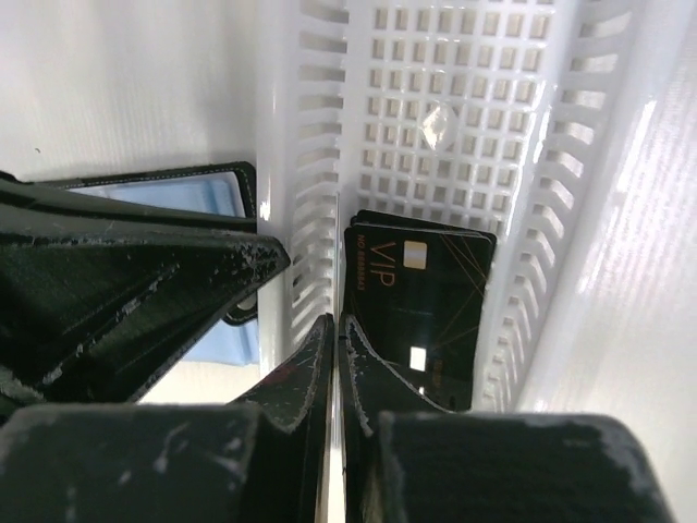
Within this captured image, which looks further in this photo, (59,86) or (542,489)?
(59,86)

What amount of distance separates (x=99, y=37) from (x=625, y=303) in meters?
0.246

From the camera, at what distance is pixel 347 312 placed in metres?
0.175

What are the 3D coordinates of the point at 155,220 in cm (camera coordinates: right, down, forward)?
(-6.0, -1.4, 13.1)

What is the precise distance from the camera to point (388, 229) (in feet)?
0.522

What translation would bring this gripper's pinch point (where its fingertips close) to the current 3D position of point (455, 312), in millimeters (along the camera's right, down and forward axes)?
(45, -2, 17)

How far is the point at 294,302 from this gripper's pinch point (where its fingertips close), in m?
0.031

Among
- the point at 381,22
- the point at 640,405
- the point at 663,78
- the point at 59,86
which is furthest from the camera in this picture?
the point at 59,86

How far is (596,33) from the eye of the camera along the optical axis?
12.9cm

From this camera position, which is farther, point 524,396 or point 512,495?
point 524,396

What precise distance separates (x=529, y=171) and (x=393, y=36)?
67mm

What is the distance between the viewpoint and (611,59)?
130 millimetres

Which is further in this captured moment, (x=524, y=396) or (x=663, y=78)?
(x=524, y=396)

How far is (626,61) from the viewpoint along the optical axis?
0.129 metres

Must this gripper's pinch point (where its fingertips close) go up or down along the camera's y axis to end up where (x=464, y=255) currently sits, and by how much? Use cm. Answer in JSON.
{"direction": "up", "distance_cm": 2.4}

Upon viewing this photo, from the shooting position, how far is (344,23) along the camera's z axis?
0.498 feet

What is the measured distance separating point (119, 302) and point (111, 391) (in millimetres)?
29

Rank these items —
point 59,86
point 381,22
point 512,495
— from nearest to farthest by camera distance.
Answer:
point 512,495, point 381,22, point 59,86

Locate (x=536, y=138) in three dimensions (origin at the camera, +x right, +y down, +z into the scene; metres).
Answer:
(0.064, -0.043, 0.145)

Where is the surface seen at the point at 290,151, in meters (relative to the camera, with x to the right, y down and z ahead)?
(-0.021, -0.040, 0.151)

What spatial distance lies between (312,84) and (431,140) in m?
0.047

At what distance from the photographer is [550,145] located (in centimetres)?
14.4

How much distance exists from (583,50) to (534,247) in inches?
2.60

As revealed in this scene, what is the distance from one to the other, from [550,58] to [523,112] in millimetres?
18

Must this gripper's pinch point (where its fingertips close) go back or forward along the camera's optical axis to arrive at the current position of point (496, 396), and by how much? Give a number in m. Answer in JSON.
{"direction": "forward", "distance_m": 0.035}

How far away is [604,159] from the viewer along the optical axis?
0.139m

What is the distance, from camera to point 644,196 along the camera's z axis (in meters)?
0.142
